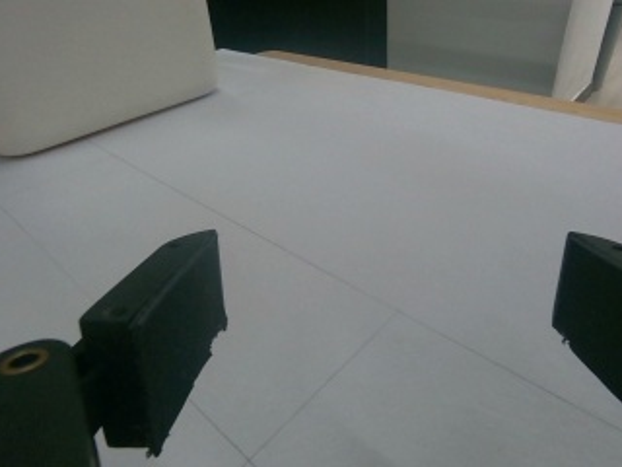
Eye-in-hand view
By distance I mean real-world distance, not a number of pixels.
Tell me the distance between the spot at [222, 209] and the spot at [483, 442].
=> 8.4 inches
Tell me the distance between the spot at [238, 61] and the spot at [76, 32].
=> 10.7 inches
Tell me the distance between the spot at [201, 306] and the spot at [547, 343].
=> 6.2 inches
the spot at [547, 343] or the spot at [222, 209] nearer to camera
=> the spot at [547, 343]
